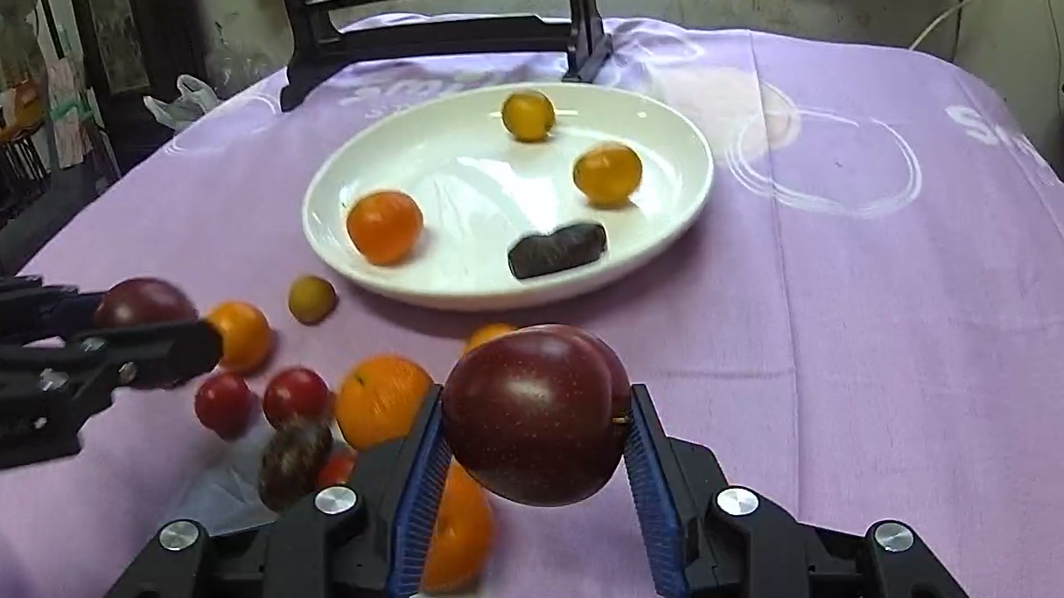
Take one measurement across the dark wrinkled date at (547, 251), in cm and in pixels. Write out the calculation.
True size ≈ 4.9 cm
Opposite edges: (509, 262), (606, 237)
Size in the image = √((606 − 509)² + (262 − 237)²) = 100 px
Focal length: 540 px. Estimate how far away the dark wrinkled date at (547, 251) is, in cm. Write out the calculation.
Distance from the camera = focal length × true size / size in the image = 540 × 4.9 / 100 = 26.5 cm
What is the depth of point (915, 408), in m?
0.19
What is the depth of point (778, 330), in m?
0.24
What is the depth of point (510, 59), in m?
0.56
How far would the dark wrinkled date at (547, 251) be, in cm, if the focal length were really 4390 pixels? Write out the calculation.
Distance from the camera = focal length × true size / size in the image = 4390 × 4.9 / 100 = 215.1 cm
